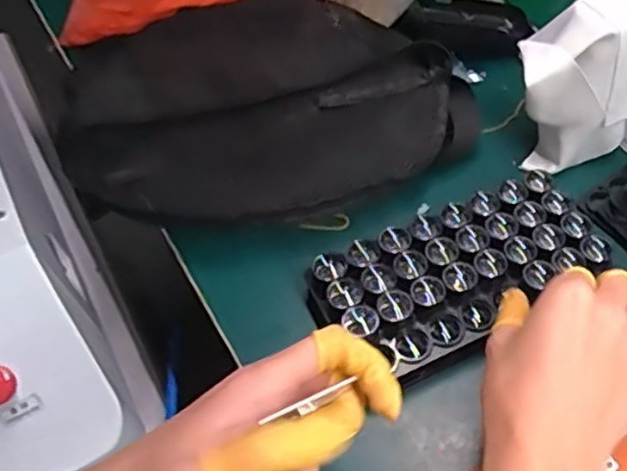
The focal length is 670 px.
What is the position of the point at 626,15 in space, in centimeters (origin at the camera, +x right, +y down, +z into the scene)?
(21.6, -15.4, 43.6)

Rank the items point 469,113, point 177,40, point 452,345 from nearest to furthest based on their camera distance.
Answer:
point 452,345 < point 469,113 < point 177,40

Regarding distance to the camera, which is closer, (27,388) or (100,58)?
(27,388)

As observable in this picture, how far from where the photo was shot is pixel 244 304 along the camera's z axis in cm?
49.8

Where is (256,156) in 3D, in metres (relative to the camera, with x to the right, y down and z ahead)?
(-0.038, -0.058, 0.521)

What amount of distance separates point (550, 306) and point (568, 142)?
21.9 cm

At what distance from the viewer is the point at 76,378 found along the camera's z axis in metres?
0.557

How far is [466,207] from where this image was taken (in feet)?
1.495

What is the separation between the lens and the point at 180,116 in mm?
551

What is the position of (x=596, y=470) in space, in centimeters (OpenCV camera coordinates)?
(12.3, 10.4, 27.0)

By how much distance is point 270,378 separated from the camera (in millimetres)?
287

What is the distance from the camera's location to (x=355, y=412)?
12.09 inches

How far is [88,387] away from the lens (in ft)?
1.835

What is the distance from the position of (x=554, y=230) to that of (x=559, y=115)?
0.096 m

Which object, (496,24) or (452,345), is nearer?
(452,345)

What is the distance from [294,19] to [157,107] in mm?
134

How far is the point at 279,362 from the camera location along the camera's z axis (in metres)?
0.293

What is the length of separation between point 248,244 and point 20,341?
0.632 feet

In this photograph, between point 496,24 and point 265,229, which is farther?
point 496,24

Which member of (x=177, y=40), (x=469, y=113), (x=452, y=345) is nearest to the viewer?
(x=452, y=345)

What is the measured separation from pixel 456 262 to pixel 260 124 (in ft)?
0.657

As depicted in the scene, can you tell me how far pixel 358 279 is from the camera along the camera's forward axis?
43.3 centimetres

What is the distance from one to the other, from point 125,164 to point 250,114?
0.098 meters
